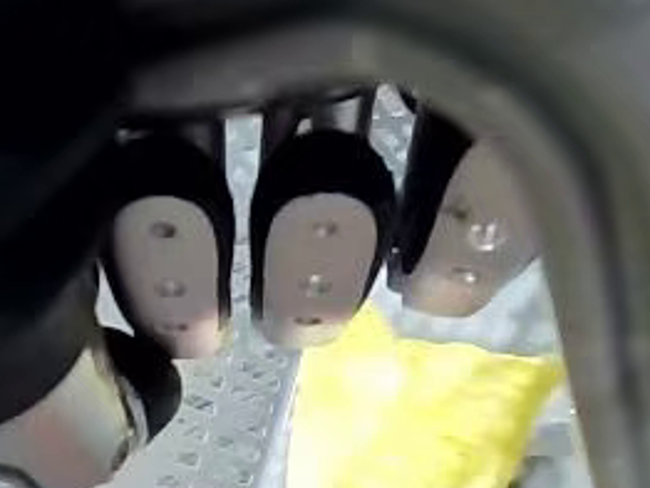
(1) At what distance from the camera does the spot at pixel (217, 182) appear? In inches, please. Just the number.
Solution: 3.7
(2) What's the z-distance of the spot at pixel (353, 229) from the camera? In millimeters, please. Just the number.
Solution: 99
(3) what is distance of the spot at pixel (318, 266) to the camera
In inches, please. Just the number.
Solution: 4.1
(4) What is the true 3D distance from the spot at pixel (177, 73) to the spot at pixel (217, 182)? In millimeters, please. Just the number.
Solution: 29
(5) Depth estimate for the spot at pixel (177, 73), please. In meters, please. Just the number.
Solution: 0.065
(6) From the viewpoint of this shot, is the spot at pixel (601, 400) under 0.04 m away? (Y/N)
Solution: N
